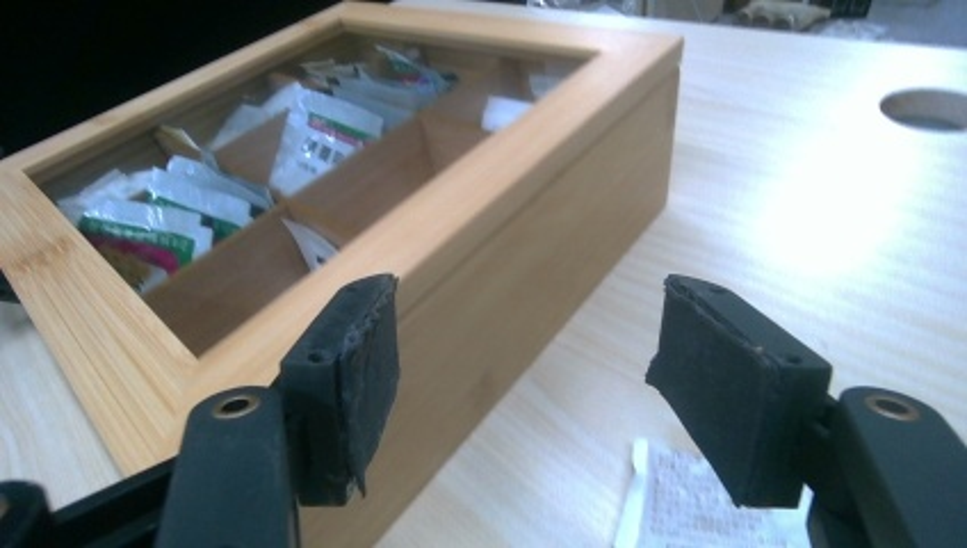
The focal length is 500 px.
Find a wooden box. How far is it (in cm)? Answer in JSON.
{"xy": [498, 215], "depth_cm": 15.0}
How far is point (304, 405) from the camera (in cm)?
6.7
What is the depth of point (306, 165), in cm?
23.5
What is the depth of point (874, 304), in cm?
19.9
